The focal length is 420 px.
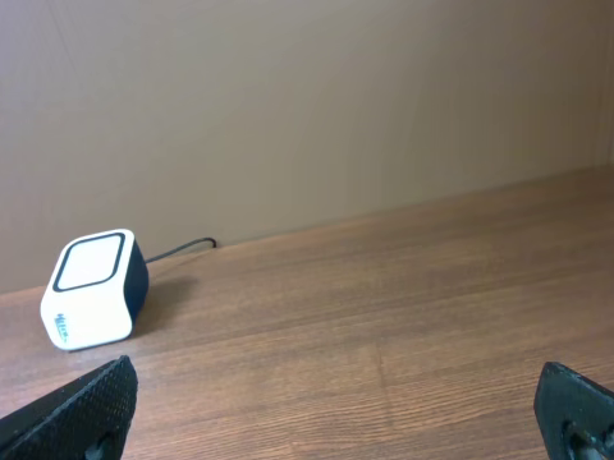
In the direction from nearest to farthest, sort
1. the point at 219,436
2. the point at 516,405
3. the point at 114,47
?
the point at 516,405
the point at 219,436
the point at 114,47

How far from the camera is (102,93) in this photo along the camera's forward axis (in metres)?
0.54

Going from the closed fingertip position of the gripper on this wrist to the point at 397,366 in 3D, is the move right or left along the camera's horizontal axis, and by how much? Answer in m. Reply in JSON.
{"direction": "right", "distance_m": 0.069}

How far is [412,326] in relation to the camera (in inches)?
15.03

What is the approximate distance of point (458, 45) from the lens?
1.759 ft

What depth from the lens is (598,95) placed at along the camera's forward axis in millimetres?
572

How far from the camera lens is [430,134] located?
58.5 centimetres

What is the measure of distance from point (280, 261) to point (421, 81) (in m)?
0.31

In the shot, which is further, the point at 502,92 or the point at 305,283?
the point at 502,92

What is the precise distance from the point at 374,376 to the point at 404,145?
360 millimetres

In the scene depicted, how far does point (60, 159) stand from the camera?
1.890ft

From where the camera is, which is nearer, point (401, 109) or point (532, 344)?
point (532, 344)

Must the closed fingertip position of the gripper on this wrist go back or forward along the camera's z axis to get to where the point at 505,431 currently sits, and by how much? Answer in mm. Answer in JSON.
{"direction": "forward", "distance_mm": 173}

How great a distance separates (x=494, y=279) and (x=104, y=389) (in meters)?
0.41

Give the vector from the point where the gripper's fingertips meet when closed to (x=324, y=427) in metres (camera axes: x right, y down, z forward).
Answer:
(0.007, 0.112, 0.211)

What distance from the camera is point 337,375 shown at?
0.35 metres

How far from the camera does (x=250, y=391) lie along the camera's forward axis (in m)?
0.36

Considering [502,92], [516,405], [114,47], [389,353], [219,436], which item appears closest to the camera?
[516,405]

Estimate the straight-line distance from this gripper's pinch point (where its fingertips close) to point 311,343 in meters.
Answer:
0.31

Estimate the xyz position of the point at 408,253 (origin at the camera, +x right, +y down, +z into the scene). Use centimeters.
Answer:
(12.6, 2.9, 50.4)

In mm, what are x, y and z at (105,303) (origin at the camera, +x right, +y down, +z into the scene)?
(-212, 78, 454)

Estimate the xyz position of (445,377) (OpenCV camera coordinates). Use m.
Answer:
(0.110, 0.117, 0.320)

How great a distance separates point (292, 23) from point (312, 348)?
0.39m

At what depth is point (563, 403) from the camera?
0.263 ft

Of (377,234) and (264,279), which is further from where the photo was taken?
(377,234)

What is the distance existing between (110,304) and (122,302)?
1.1cm

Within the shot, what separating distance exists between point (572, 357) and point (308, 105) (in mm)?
421
